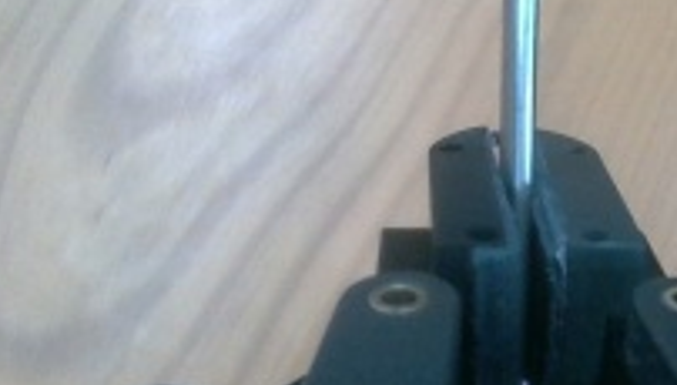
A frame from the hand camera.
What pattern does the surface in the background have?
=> Wavy wood grain
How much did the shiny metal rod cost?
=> I can't tell the rod's price from the photo.
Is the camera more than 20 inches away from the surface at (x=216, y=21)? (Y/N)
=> N.
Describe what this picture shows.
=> A black gripper holds a thin, shiny metal rod between its jaws above a light brown wood-grain surface.
